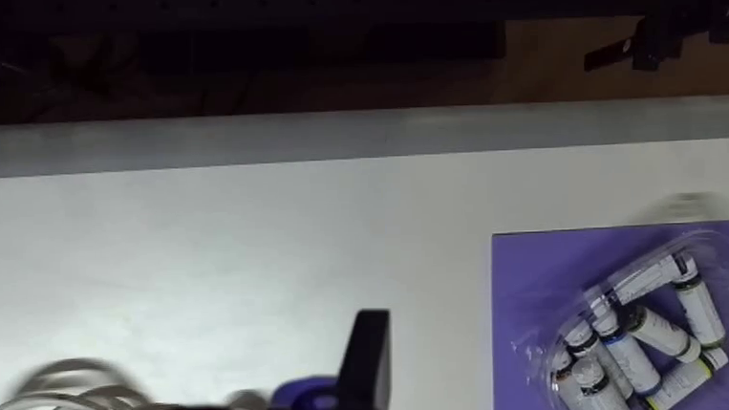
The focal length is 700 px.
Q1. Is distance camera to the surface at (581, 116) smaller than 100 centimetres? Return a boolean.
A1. True

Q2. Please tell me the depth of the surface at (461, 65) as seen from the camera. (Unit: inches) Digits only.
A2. 51.4

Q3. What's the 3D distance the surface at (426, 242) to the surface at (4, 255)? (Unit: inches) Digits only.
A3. 11.3

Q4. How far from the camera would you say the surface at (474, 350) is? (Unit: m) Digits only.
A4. 0.535

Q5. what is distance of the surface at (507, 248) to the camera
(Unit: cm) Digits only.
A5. 52.4

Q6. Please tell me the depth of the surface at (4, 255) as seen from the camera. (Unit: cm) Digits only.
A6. 50.5

